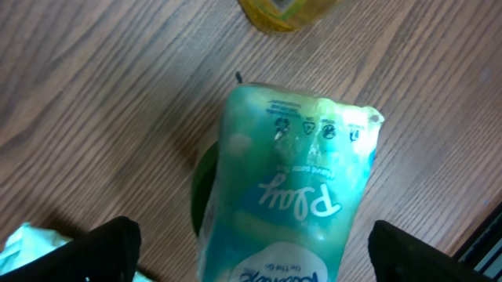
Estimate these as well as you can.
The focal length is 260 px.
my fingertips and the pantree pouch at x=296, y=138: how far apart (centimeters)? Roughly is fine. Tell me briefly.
The separation between the fingertips and the pantree pouch at x=296, y=138 measures 4 cm.
